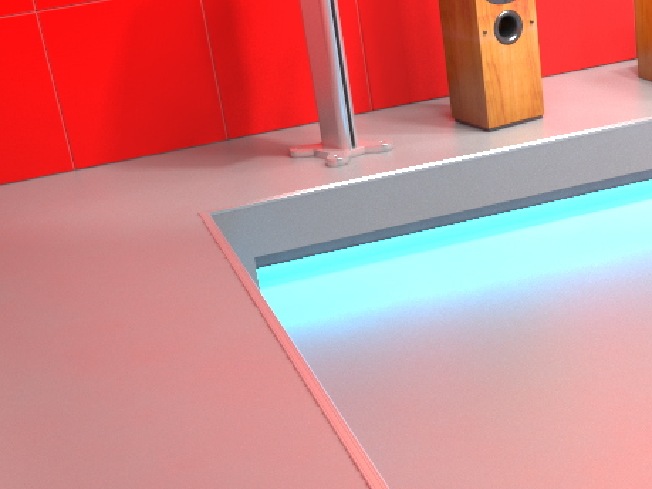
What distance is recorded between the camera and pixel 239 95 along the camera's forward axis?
4206 mm

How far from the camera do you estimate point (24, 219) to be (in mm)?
3676

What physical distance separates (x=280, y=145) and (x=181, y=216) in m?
0.68

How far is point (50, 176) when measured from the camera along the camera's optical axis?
4107 millimetres

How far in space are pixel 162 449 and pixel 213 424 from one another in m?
0.11

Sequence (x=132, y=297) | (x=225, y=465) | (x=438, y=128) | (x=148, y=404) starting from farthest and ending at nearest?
1. (x=438, y=128)
2. (x=132, y=297)
3. (x=148, y=404)
4. (x=225, y=465)

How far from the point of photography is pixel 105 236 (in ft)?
11.2

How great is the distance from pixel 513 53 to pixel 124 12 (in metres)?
1.22

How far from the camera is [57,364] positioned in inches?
102

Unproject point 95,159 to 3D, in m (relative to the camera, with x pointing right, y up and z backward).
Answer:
(-0.73, 0.27, -4.15)

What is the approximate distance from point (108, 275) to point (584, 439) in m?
1.25

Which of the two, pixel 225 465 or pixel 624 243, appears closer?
pixel 225 465

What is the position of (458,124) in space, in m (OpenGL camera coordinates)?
(0.42, 0.38, -4.00)

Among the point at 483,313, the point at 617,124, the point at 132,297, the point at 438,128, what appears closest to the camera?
the point at 132,297

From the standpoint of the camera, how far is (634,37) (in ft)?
14.8

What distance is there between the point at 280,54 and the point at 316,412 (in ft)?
7.22

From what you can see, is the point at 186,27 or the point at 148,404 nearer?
the point at 148,404

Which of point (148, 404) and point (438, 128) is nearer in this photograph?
point (148, 404)

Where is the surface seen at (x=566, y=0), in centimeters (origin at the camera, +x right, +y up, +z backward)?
(83, 84, -439)

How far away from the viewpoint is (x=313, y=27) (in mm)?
3743

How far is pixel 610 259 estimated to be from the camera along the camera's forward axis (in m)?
3.38

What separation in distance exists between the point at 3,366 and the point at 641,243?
176cm

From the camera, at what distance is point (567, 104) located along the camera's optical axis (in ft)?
13.2
